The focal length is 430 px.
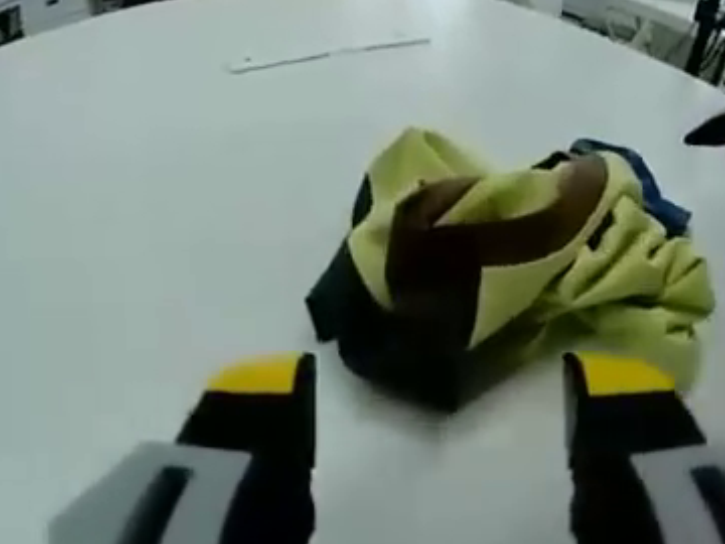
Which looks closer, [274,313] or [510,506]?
[510,506]

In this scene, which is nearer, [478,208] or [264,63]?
[478,208]

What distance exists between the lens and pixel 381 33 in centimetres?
56.2

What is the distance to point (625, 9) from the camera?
1.68 metres

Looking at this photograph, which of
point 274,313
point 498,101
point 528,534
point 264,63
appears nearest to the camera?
point 528,534

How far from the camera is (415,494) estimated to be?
15.3 cm

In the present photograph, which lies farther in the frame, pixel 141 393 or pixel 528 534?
pixel 141 393

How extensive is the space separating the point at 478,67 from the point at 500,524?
49.8 cm

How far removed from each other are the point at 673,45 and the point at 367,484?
2674 mm

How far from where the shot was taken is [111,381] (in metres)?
0.18

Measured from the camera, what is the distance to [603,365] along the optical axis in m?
0.09

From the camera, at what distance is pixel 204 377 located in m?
0.19

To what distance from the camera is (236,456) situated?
78 millimetres

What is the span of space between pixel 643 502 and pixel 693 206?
33.1 centimetres

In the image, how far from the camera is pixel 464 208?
170 millimetres

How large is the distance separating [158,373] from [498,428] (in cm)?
15.7

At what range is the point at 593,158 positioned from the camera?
0.19 metres

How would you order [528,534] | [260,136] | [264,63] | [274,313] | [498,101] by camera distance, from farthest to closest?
[264,63], [498,101], [260,136], [274,313], [528,534]

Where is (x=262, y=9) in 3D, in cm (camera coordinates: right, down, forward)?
(-20.8, -47.6, 67.3)

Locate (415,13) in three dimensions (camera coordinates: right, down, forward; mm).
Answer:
(87, -473, 673)

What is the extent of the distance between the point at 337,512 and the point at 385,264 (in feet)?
0.35

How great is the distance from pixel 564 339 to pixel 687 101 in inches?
20.68

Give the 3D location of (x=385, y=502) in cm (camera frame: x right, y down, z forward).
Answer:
(0.5, 9.3, 15.1)
